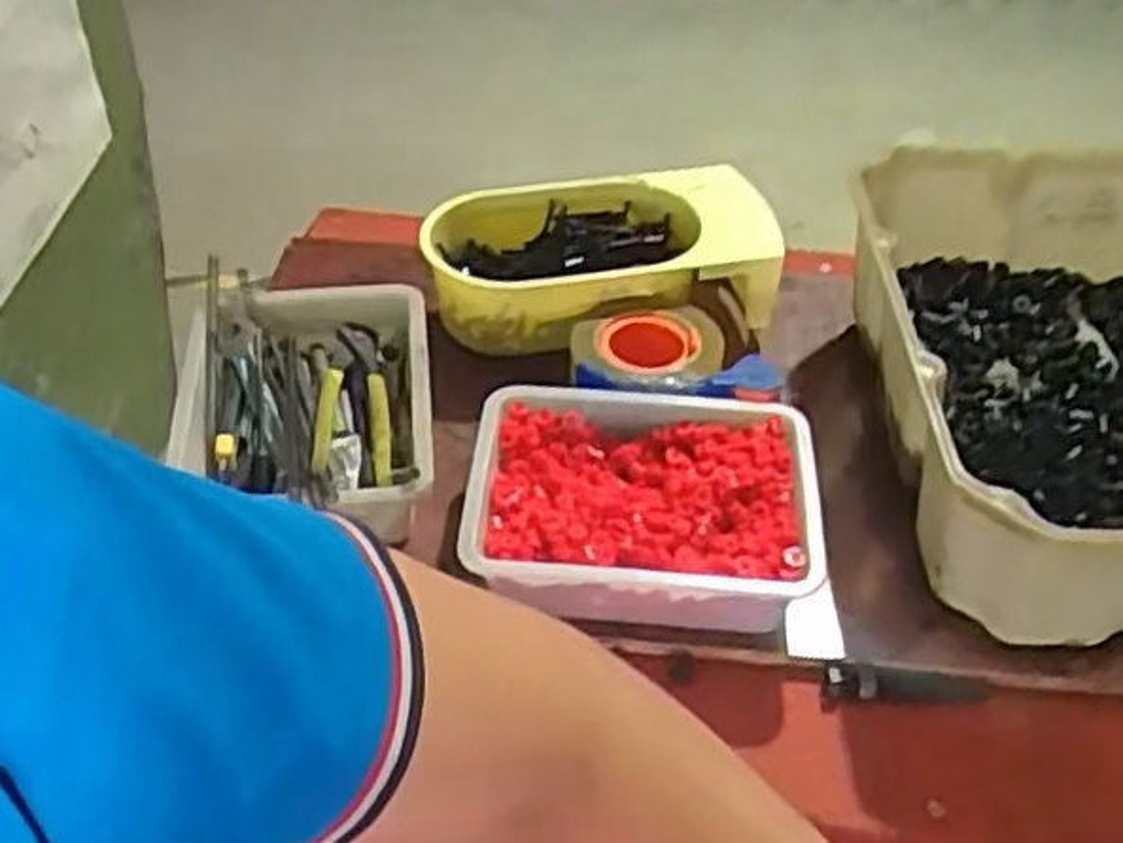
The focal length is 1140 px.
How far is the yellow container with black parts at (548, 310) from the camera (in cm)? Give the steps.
Edge pixels: (419, 249), (786, 249)
Actual size ≈ 31.2 cm
Apparent size = 786 − 419 = 367 px
Distance = focal length × actual size ÷ apparent size = 1140 × 31.2 ÷ 367 = 96.9 cm
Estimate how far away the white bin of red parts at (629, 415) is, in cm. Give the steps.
Edge pixels: (464, 493), (824, 523)
Actual size ≈ 25.3 cm
Apparent size = √((824 − 464)² + (523 − 493)²) = 361 px
Distance = focal length × actual size ÷ apparent size = 1140 × 25.3 ÷ 361 = 79.9 cm
